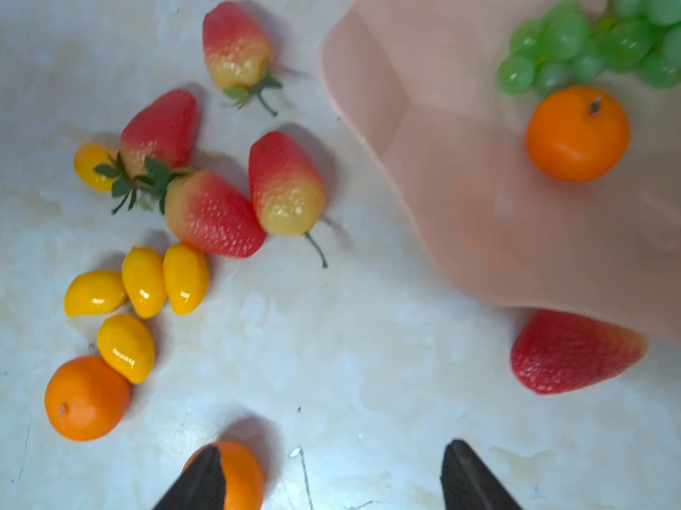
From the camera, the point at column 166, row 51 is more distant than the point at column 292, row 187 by 2.3 in.
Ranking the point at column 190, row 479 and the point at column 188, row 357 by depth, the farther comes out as the point at column 188, row 357.
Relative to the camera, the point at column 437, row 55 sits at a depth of 8.2 in.
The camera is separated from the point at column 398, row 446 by 8.0 in.
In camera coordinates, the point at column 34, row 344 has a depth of 9.7 in.
